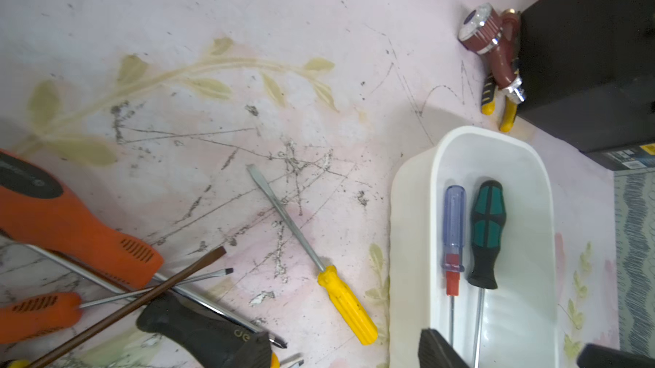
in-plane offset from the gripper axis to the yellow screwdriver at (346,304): Right by 0.1 cm, then down by 6.3 cm
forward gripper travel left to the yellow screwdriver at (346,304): 7.6 cm
